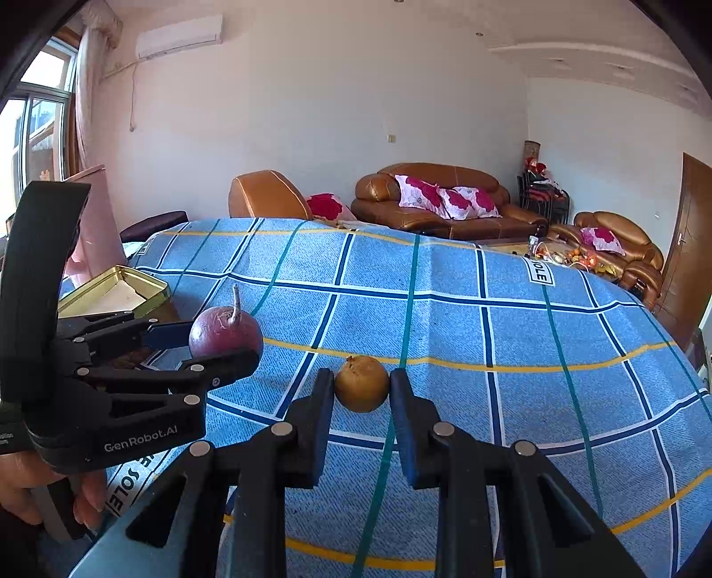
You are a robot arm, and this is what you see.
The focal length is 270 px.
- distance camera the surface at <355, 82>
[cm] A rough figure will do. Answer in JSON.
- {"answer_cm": 197}
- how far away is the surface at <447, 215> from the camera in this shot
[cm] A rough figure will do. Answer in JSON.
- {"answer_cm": 222}
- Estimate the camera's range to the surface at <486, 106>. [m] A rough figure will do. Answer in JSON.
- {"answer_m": 2.55}
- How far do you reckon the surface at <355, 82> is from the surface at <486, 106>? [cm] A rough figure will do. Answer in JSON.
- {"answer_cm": 183}
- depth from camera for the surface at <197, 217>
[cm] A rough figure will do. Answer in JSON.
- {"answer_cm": 204}
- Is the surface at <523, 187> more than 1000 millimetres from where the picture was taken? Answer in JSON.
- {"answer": true}
